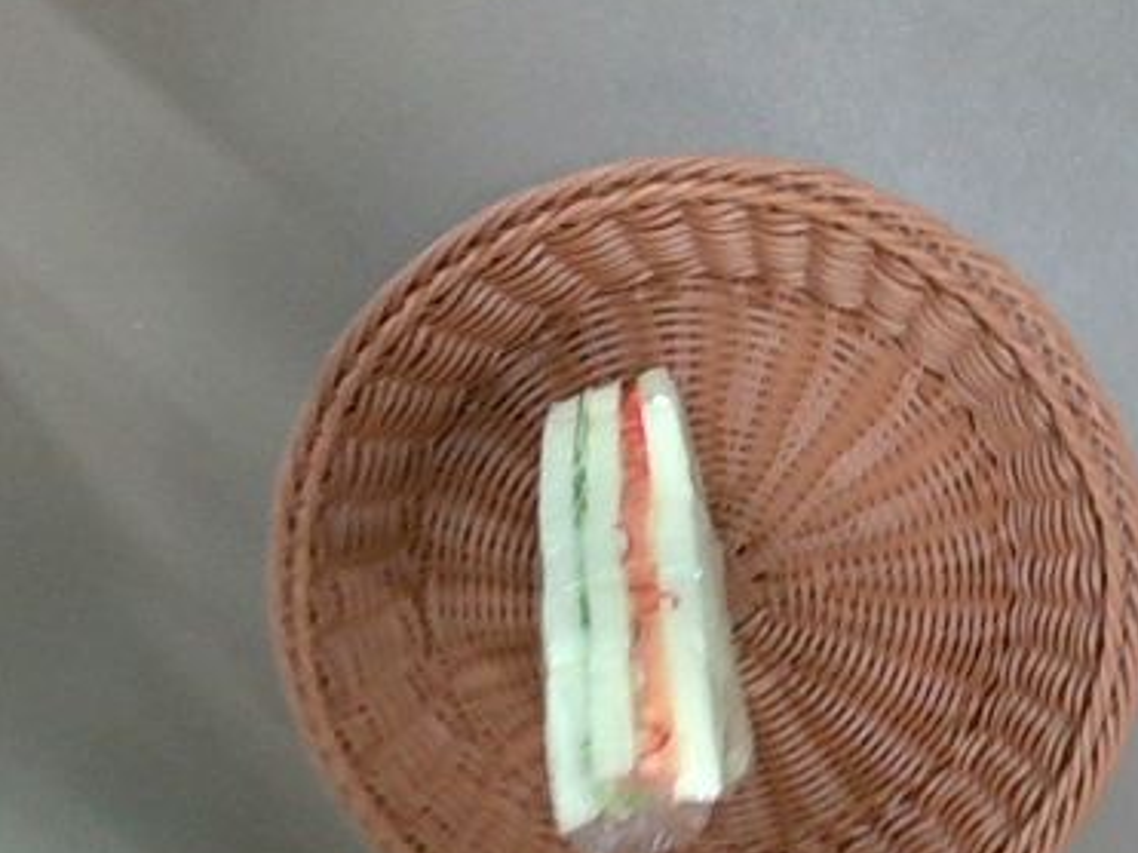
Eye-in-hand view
in the image, relative to the sandwich, is the basket near x=973, y=520 left or right? Return JSON. -> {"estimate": "right"}
Is the sandwich less than 4 cm wide? Return JSON. -> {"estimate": false}
